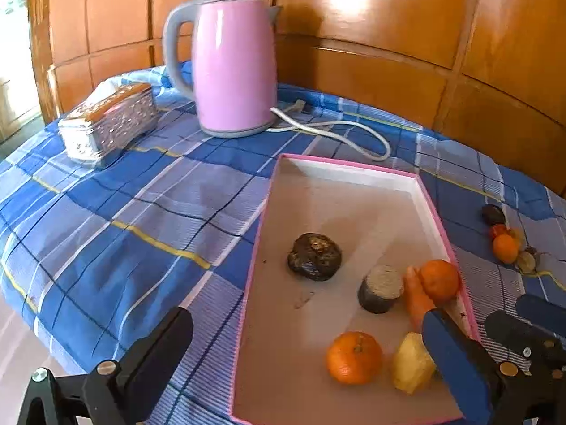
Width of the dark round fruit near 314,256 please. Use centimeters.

approx. 4.6 centimeters

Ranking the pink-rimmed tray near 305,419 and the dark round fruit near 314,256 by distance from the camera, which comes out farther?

the dark round fruit

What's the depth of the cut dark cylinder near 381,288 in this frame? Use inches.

approx. 8.4 inches

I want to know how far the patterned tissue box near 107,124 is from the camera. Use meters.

approx. 0.337 meters

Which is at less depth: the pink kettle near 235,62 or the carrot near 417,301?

the carrot

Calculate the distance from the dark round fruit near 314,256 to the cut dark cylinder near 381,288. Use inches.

approx. 2.5 inches

